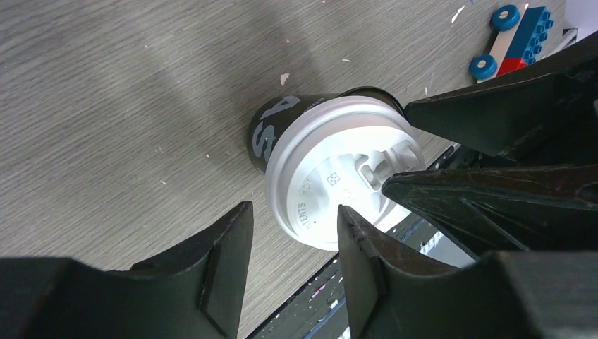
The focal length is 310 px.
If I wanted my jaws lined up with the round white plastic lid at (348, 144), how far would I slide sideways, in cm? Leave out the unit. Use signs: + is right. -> +2.5
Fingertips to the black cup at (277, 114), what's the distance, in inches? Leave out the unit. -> 3.0
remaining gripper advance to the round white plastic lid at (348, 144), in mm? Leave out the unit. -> 19
